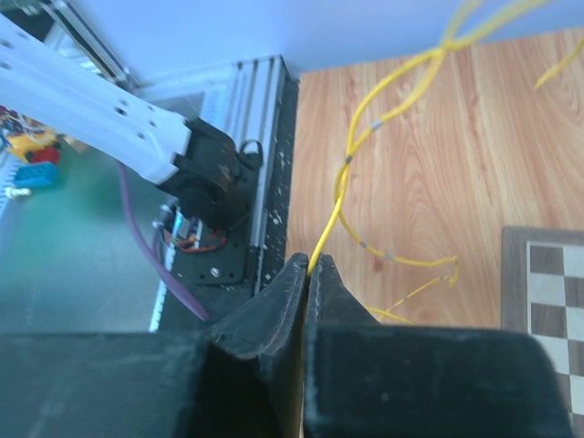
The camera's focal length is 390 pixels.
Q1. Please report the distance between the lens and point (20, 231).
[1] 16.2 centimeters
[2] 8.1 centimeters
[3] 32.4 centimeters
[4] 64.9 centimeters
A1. 4

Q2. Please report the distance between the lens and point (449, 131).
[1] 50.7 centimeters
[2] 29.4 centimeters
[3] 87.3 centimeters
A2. 1

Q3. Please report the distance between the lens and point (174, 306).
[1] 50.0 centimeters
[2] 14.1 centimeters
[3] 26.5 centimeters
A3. 1

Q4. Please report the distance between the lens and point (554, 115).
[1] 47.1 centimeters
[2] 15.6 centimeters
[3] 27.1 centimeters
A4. 1

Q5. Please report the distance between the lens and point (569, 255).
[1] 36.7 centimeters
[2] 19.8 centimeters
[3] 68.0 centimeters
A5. 1

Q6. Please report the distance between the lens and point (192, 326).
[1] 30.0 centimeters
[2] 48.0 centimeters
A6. 2

